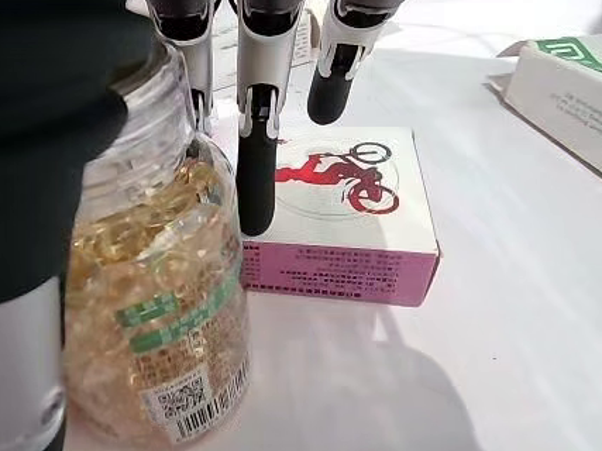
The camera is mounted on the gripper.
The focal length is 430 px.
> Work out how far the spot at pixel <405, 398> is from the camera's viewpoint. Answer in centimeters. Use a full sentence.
In this image, the depth of the spot at pixel <405, 398> is roughly 11.1 centimeters.
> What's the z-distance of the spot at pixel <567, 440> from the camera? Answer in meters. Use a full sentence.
The spot at pixel <567, 440> is at a depth of 0.107 meters.
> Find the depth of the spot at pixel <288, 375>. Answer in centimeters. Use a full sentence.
From the lens, the spot at pixel <288, 375> is about 11.3 centimeters away.
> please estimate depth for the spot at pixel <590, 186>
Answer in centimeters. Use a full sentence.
The depth of the spot at pixel <590, 186> is 17.4 centimeters.
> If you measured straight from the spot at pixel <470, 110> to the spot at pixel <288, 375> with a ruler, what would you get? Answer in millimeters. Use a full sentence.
From the spot at pixel <470, 110> to the spot at pixel <288, 375> it is 158 millimeters.
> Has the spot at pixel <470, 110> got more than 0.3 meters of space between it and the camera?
No.
